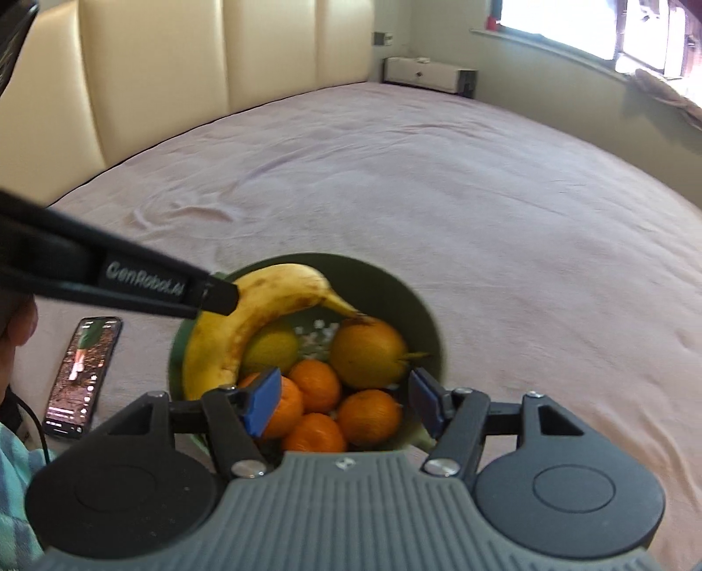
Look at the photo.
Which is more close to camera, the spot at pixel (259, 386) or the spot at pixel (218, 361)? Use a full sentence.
Comparing the spot at pixel (259, 386) with the spot at pixel (218, 361), the nearer to the camera is the spot at pixel (259, 386).
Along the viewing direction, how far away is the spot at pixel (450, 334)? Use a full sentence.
Judging by eye, the spot at pixel (450, 334) is 32.1 centimetres from the camera.
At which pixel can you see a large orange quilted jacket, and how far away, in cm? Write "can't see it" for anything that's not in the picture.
can't see it
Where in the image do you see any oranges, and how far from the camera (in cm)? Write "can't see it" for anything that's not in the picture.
(314, 387), 24.0 centimetres
